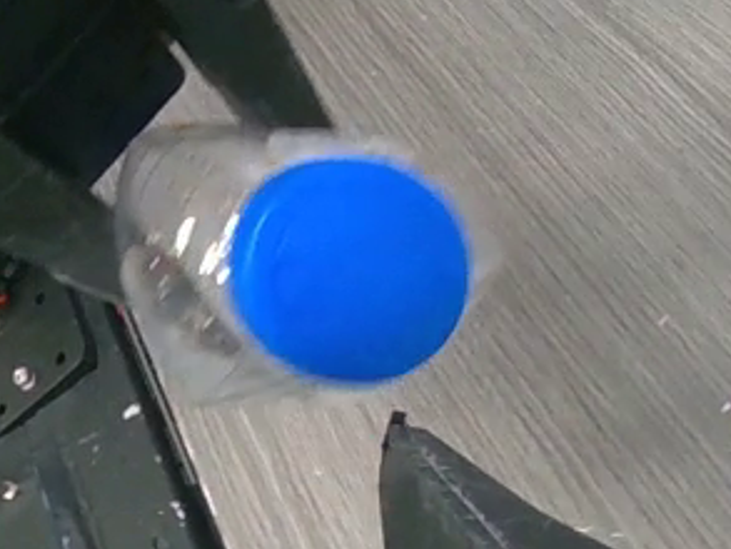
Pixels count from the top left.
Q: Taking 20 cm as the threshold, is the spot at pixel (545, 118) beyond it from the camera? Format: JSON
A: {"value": true}
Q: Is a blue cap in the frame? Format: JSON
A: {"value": true}
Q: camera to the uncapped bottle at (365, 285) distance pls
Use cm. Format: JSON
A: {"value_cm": null}
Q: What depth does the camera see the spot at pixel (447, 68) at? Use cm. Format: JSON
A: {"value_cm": 44.5}
